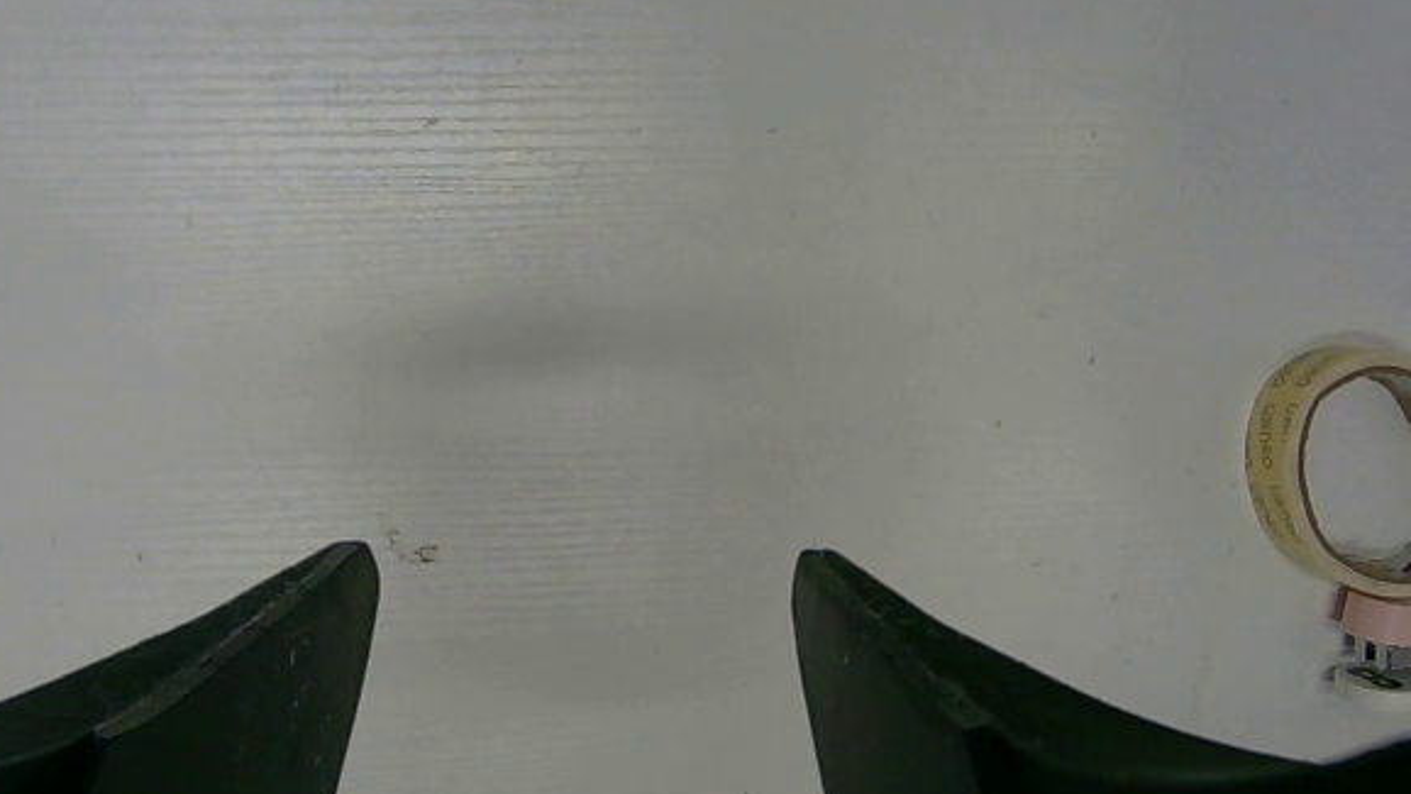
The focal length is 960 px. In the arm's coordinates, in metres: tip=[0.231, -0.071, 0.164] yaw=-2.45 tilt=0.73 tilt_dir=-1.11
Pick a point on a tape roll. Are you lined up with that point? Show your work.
Tape roll: at (1295, 392)
Where the gripper would land if lowered straight down: (508, 427)
Error right in the image: about 0.271 m
Error up in the image: about 0.007 m
Image right, in the arm's axes = (cos(yaw), sin(yaw)) = (cos(-2.45), sin(-2.45)) = (-0.770, -0.638)
Image up, in the arm's axes = (-sin(yaw), cos(yaw)) = (0.638, -0.770)
Move = error right * image right + error up * image up = 0.271 * (-0.770, -0.638) + 0.007 * (0.638, -0.770) = (-0.204, -0.178) m
Goal = tip + move = (0.231, -0.071) + (-0.204, -0.178) = (0.027, -0.249) m
Length of the move = sqrt((-0.204)^2 + (-0.178)^2) = 0.271 m
Lined up (within 0.02 m)? 0.271 >= 0.02, so no
